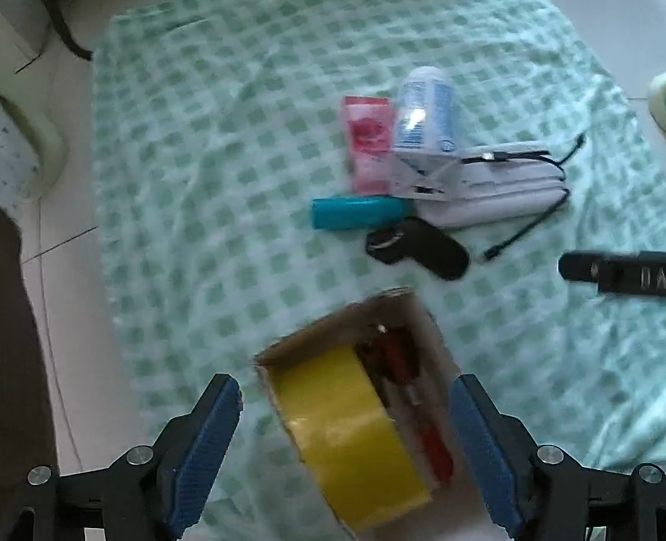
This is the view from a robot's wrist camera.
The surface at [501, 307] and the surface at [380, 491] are 18cm apart.
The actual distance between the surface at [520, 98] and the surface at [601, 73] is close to 14cm.
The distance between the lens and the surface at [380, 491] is 15cm.
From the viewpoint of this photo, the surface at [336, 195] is 30cm away.
